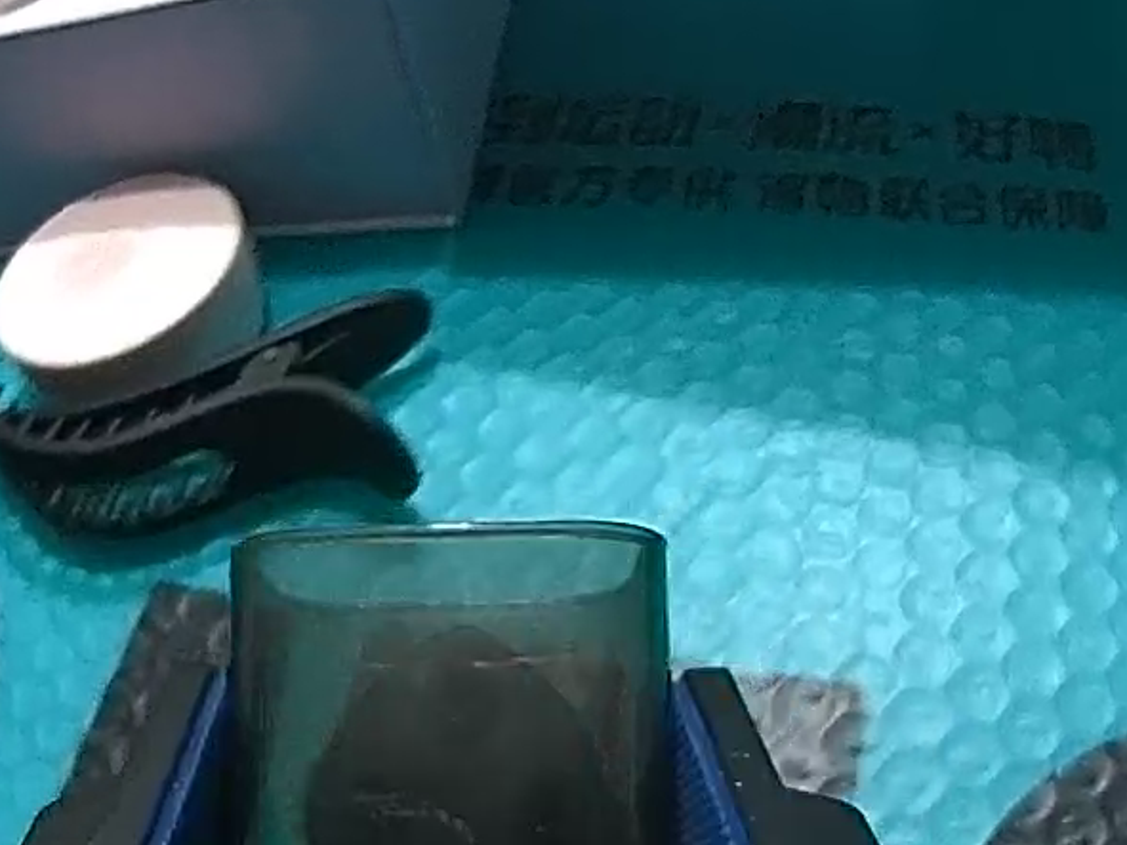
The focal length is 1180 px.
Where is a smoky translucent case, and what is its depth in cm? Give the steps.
Position in the image: (449, 763)
Edges: (231, 758), (666, 749)
Apparent span = sqrt((666 - 231)^2 + (758 - 749)^2) = 435 px
True span: about 4.0 cm
Depth = focal length * true span / apparent span = 1180 * 4.0 / 435 = 10.9 cm
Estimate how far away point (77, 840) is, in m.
0.087
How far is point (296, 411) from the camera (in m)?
0.175
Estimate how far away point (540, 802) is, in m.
0.098
